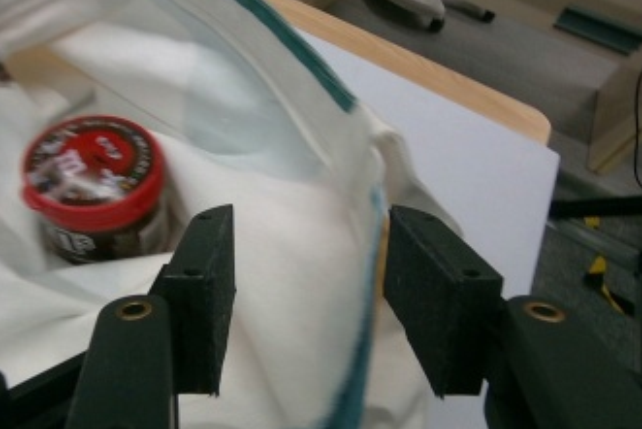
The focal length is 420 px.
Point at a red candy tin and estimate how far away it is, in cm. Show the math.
Position in the image: (94, 162)
Endpoints: (89, 116), (98, 260)
Span in pixels = sqrt((98 - 89)**2 + (260 - 116)**2) = 144 px
Physical span ~ 7.4 cm
Distance = focal length * physical span / span in pixels = 420 * 7.4 / 144 = 21.6 cm
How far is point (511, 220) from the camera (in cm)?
32.2
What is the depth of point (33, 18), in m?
0.247
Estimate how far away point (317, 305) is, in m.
0.214
